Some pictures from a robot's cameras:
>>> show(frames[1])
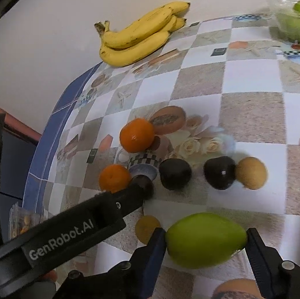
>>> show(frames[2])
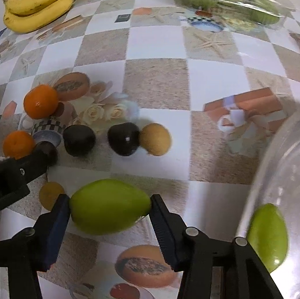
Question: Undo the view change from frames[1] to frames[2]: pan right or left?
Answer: Left

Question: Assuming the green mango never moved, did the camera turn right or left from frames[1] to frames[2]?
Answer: Right

